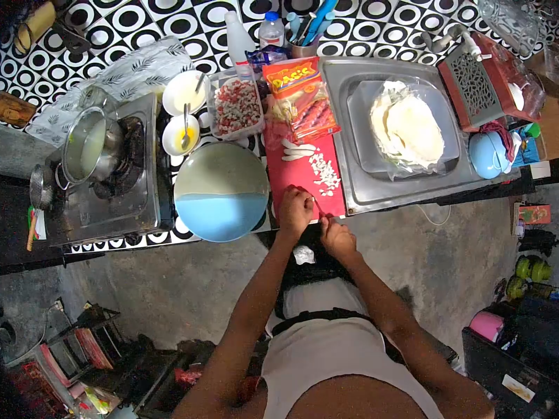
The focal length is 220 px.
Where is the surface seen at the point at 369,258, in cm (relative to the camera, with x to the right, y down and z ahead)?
(57.0, 31.3, 125.5)

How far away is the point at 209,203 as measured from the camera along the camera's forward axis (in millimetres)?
542

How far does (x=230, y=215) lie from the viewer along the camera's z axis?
1.773ft

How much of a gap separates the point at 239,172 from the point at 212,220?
5.66 inches

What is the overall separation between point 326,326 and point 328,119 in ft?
1.59

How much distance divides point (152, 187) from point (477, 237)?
2262mm

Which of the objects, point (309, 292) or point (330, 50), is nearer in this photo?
point (309, 292)

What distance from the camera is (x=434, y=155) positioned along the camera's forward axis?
1.575 ft

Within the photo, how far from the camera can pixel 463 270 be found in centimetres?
126.4

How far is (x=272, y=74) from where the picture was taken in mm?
472

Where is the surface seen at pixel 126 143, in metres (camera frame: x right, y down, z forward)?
(-0.418, -0.173, 0.454)

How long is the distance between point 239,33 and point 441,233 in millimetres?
1768

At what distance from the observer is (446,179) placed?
0.54 m

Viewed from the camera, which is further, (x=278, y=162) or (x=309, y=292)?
(x=278, y=162)

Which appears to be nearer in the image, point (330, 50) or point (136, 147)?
point (136, 147)

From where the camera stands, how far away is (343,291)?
438 millimetres

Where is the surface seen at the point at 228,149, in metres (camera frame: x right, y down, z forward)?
(-0.133, -0.154, 0.530)

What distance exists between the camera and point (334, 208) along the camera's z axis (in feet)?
1.81

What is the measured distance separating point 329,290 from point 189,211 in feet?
1.34

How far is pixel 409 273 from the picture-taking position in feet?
4.25

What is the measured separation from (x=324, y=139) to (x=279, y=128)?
123mm
